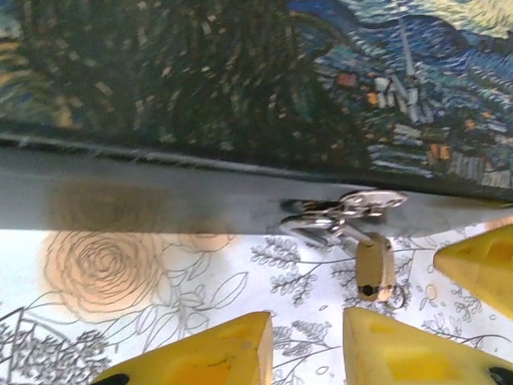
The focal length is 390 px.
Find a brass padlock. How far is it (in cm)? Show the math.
Position in the image: (374, 255)
Edge pixels: (375, 233), (375, 300)
Size in the image = 300 - 233 = 67 px
Real size ≈ 2.9 cm
Distance = focal length * real size / size in the image = 390 * 2.9 / 67 = 16.9 cm
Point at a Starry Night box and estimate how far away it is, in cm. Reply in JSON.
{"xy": [169, 87], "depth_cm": 8.3}
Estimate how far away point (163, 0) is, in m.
0.088
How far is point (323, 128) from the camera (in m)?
0.102
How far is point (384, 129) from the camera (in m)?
0.115
